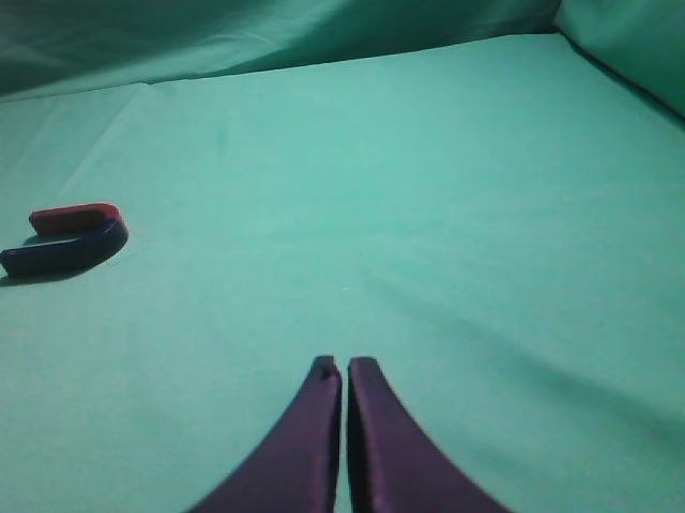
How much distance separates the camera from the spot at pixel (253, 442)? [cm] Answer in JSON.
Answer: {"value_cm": 25.8}
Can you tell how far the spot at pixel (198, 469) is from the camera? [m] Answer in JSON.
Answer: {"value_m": 0.251}
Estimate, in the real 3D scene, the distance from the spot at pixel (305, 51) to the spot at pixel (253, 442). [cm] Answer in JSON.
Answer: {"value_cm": 49.1}
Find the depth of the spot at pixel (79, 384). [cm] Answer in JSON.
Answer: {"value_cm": 29.7}
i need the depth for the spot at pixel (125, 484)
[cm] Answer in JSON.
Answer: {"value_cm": 24.9}
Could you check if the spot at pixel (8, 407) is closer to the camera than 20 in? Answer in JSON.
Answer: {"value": true}
